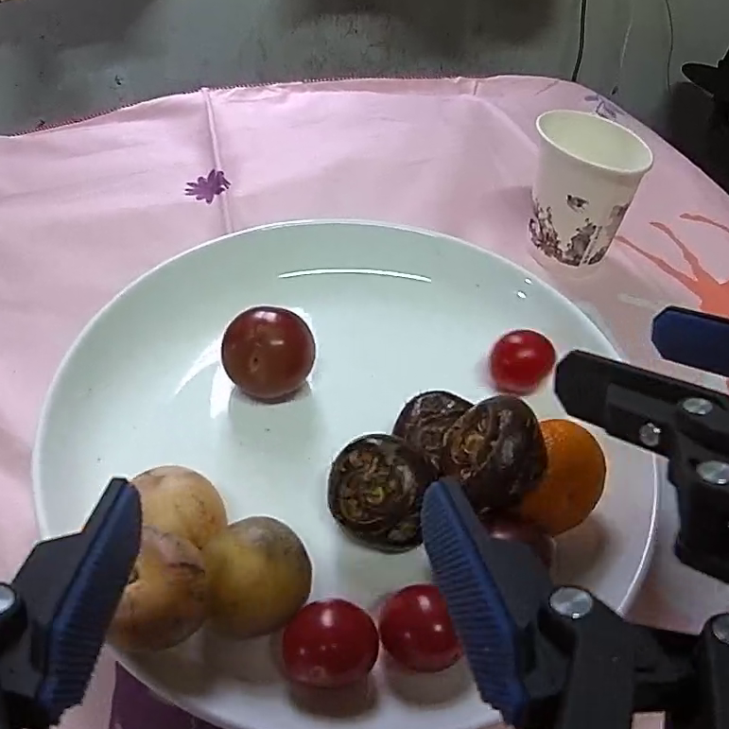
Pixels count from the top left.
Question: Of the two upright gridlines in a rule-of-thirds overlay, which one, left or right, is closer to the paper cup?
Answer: right

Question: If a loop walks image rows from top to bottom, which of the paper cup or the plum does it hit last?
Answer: the plum

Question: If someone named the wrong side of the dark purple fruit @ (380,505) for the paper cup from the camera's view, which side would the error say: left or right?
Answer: left

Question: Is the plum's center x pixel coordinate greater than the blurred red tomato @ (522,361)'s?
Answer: no

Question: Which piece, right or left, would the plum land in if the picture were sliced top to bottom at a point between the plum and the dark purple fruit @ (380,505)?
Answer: left

